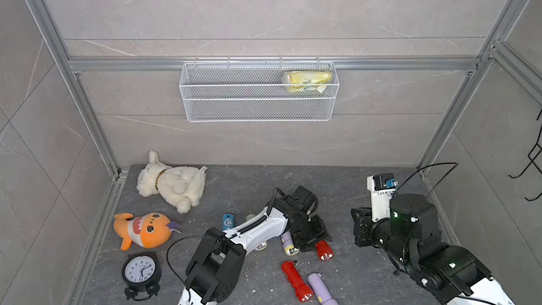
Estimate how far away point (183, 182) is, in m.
1.045
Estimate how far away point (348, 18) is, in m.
0.855
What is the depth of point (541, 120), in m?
0.743
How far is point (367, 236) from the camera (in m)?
0.644
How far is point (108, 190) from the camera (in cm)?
124.2
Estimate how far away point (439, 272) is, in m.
0.479
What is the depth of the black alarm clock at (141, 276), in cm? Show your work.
Edges: (141, 250), (141, 301)
Actual size ≈ 14.3 cm
Size in pixels = 301 − 250 = 51 px
Focal length ≈ 320 px
Distance from the camera = focal length × actual size ÷ size in pixels = 320 × 14.3 ÷ 51 = 89.7 cm
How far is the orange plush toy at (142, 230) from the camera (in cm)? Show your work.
Edges: (142, 213), (142, 247)
Actual size ≈ 10.3 cm
Size in pixels = 247 − 213 = 34 px
Distance from the camera = focal length × actual size ÷ size in pixels = 320 × 10.3 ÷ 34 = 96.9 cm
